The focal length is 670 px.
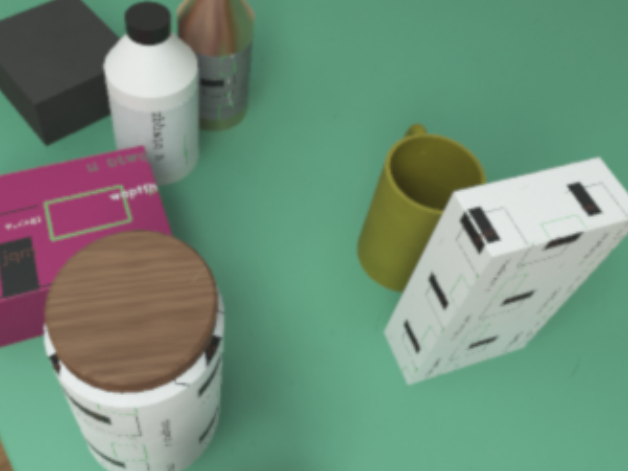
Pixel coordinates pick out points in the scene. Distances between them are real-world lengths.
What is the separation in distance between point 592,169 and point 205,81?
0.291 meters

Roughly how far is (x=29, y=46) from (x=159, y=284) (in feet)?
1.031

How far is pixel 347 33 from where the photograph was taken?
65.2 centimetres

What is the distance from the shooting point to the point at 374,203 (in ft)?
1.507

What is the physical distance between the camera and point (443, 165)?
0.469 metres

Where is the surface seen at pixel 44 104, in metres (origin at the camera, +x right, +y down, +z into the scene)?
(-0.205, -0.100, 0.493)

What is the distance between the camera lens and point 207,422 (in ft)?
1.247

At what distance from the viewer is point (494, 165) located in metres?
0.581

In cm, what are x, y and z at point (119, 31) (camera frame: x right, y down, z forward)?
(-18.5, -19.4, 61.1)

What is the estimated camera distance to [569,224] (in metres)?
0.338

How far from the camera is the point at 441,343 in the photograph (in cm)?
41.0

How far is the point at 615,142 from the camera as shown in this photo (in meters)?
0.615

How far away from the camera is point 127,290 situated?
304mm

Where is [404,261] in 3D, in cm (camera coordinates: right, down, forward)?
(6.3, 1.7, 46.6)
